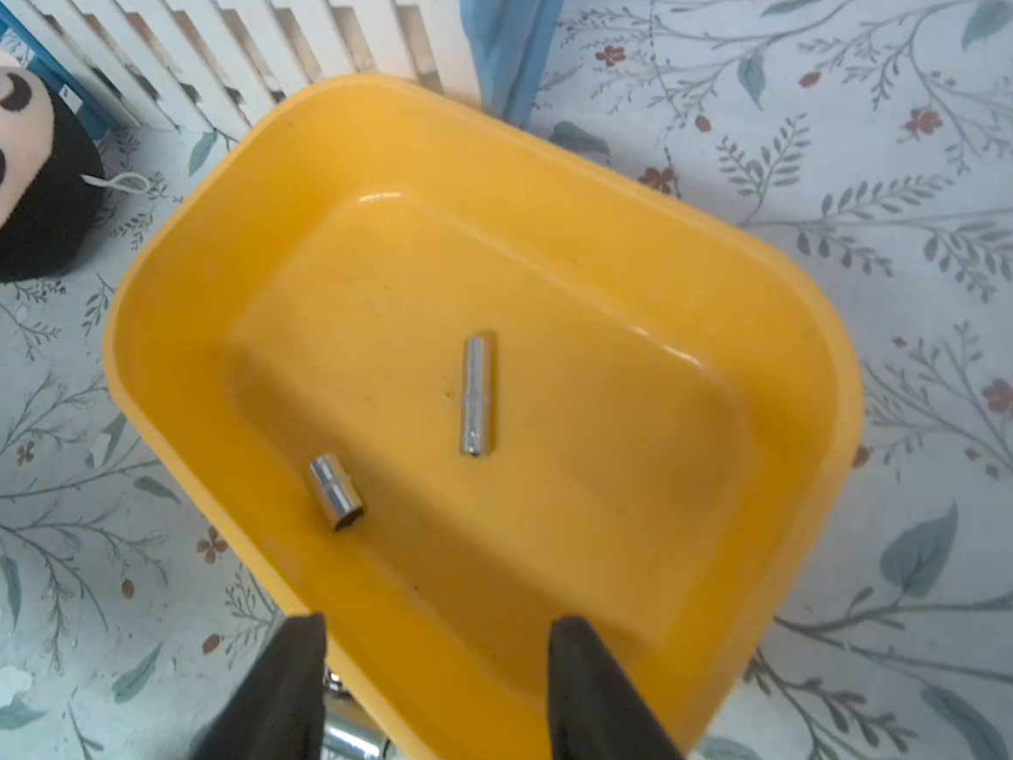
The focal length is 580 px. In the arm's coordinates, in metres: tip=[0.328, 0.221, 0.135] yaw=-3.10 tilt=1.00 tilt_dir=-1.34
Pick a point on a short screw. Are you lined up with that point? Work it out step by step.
Short screw: at (336, 490)
Spot straight below the gripper: (534, 661)
Gap right in the image ≈ -0.072 m
Gap up in the image ≈ 0.055 m
Image right, in the arm's axes = (cos(yaw), sin(yaw)) = (cos(-3.10), sin(-3.10)) = (-0.999, -0.042)
Image up, in the arm's axes = (-sin(yaw), cos(yaw)) = (0.042, -0.999)
Move = gap right * image right + gap up * image up = -0.072 * (-0.999, -0.042) + 0.055 * (0.042, -0.999) = (0.074, -0.052) m
Goal = tip + move = (0.328, 0.221) + (0.074, -0.052) = (0.402, 0.169) m
Length of the move = sqrt(0.074^2 + (-0.052)^2) = 0.090 m
Lined up (within 0.02 m)? 0.090 >= 0.02, so no
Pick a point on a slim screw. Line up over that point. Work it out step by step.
Slim screw: at (477, 395)
Spot straight below the gripper: (534, 661)
Gap right in the image ≈ -0.015 m
Gap up in the image ≈ 0.089 m
Image right, in the arm's axes = (cos(yaw), sin(yaw)) = (cos(-3.10), sin(-3.10)) = (-0.999, -0.042)
Image up, in the arm's axes = (-sin(yaw), cos(yaw)) = (0.042, -0.999)
Move = gap right * image right + gap up * image up = -0.015 * (-0.999, -0.042) + 0.089 * (0.042, -0.999) = (0.019, -0.088) m
Goal = tip + move = (0.328, 0.221) + (0.019, -0.088) = (0.347, 0.133) m
Length of the move = sqrt(0.019^2 + (-0.088)^2) = 0.090 m
Lined up before moving (within 0.02 m)? 0.090 >= 0.02, so no
